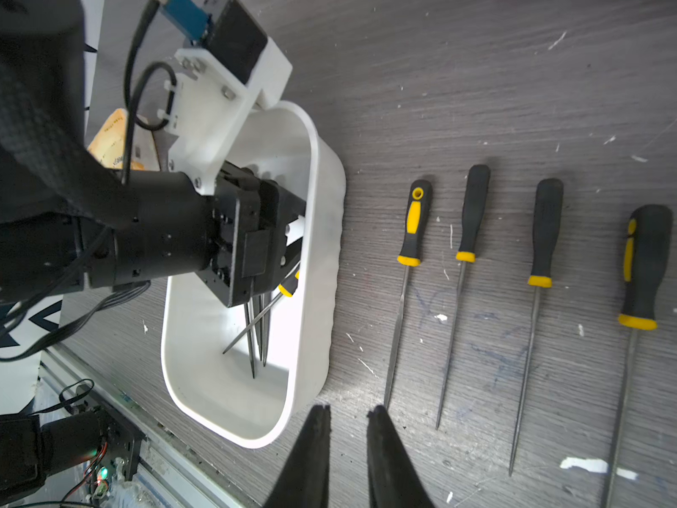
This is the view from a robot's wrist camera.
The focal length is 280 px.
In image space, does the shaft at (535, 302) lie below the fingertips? No
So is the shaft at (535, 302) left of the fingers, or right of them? Right
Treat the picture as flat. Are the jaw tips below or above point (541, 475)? Above
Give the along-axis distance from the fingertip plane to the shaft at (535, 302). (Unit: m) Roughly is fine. 0.09m
